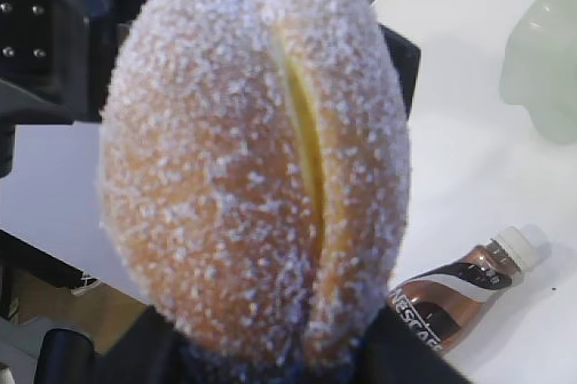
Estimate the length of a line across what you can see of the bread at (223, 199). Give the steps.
True size: about 5.0 cm
Edges: (101, 199), (406, 199)
Size in the image = 406 - 101 = 305 px
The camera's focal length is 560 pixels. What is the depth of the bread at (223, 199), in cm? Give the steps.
Distance from the camera = focal length * true size / size in the image = 560 * 5.0 / 305 = 9.2 cm
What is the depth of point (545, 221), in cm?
45.9
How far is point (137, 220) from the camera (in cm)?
8.7
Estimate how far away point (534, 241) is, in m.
0.455
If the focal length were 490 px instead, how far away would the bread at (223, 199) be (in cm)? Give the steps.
Distance from the camera = focal length * true size / size in the image = 490 * 5.0 / 305 = 8.0 cm
